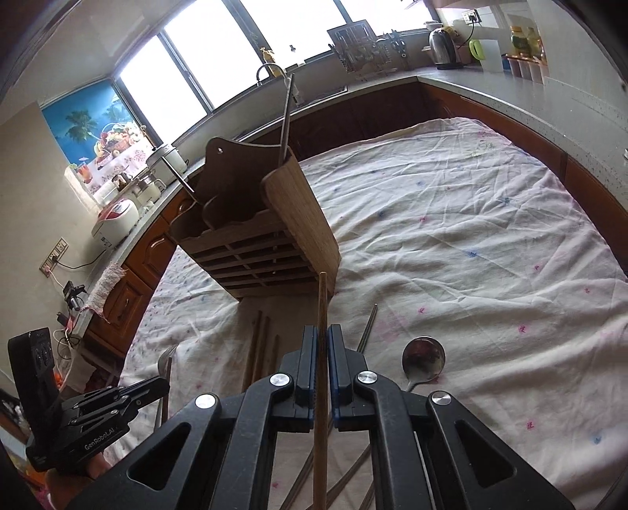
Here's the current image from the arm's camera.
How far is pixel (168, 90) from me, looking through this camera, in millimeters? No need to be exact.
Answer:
roughly 1378mm
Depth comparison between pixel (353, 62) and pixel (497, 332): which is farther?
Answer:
pixel (353, 62)
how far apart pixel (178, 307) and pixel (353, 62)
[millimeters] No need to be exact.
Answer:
roughly 1504mm
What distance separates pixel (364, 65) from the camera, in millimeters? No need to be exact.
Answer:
roughly 1041mm
